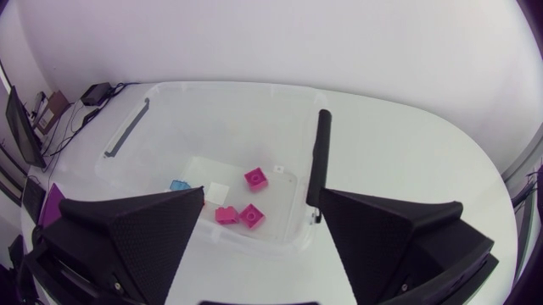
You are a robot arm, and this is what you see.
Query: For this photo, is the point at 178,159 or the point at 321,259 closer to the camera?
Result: the point at 321,259
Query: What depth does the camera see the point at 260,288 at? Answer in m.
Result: 0.234 metres
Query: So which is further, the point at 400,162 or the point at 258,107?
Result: the point at 400,162
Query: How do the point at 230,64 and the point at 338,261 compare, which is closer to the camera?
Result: the point at 338,261
